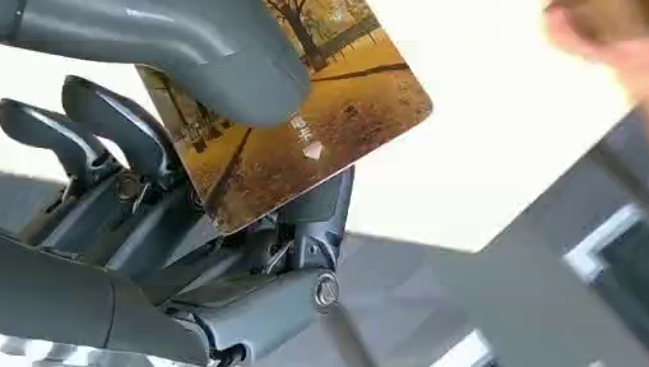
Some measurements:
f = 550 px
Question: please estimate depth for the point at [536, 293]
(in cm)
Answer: roughly 102.8 centimeters

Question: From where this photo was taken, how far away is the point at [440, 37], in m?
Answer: roughly 0.330 meters

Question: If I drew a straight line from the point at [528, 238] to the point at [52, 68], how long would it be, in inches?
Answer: roughly 39.4 inches

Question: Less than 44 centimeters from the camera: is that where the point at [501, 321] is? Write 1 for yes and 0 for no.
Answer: 0

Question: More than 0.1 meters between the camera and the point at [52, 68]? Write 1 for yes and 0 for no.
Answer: 1

